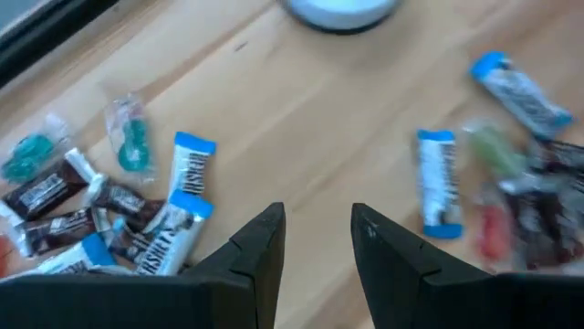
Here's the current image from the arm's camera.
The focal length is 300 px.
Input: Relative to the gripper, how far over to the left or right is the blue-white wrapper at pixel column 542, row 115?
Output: Something like 206 mm to the right.
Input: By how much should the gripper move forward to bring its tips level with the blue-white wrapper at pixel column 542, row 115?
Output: 159 mm.
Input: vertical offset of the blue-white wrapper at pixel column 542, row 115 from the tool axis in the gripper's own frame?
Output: Moving 11 mm up aligns it.
